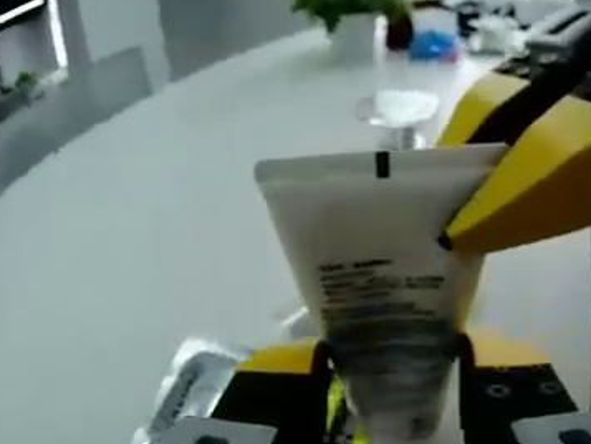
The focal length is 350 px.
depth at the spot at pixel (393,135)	15.3 cm
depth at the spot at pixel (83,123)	151.3 cm
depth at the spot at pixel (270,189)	7.8 cm
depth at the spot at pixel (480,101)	8.5 cm
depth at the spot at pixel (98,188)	55.7 cm
